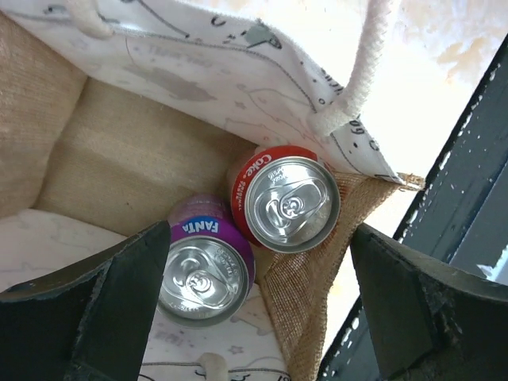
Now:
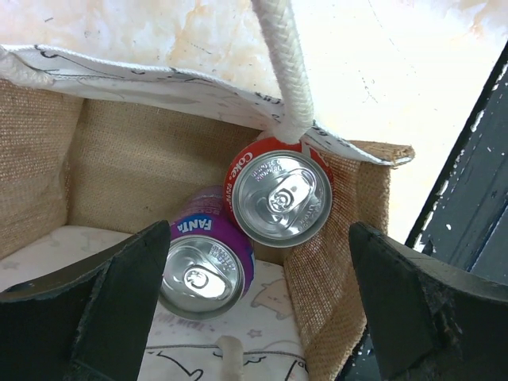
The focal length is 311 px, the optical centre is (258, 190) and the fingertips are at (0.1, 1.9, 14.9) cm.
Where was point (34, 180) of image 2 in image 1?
[31, 150]
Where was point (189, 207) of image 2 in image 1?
[187, 210]
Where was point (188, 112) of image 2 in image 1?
[193, 114]
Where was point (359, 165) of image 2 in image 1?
[362, 181]
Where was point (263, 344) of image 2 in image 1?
[246, 362]
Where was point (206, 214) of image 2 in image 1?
[211, 217]
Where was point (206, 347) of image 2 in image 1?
[187, 365]
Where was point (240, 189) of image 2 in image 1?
[254, 190]
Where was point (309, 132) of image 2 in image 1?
[341, 130]
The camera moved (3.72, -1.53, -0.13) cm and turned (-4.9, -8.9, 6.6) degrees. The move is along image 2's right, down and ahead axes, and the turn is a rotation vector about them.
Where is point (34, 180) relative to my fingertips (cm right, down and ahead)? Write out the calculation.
In image 1: (31, 150)
Lens distortion: small
With the camera's turn undone = (31, 150) rotated by (4.9, 8.9, -6.6) degrees = (92, 149)
Shift in x = 92 - 34 = 58 px
Pixels from centre = 92 - 258 = -166 px
Depth = (focal length * move right - pixels from centre * move ahead) / shift = (311 * 3.72 - (-166) * (-0.13)) / 58 = (1156.92 - 21.58) / 58 = 1135.34 / 58 = 19.6 cm
Right of the camera ~ -14.3 cm
Down from the camera ~ -0.7 cm
Offset = (right, down, depth) - fingertips = (-14.3, -0.7, 19.6) - (0.1, 1.9, 14.9) = (-14.4, -2.6, 4.7) cm
Would the fingertips close on that exact spot? no
